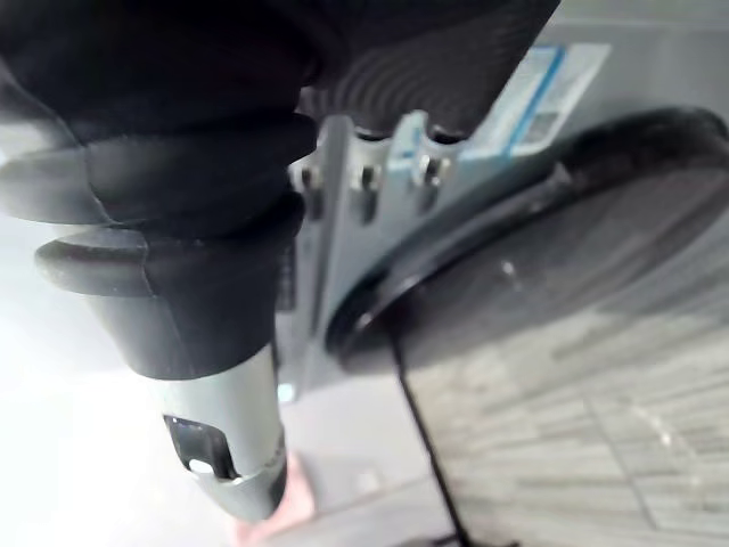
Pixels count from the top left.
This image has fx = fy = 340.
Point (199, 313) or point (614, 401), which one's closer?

point (199, 313)

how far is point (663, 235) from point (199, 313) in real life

43.7cm

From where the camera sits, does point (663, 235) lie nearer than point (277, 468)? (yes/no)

no

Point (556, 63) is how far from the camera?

16.5cm

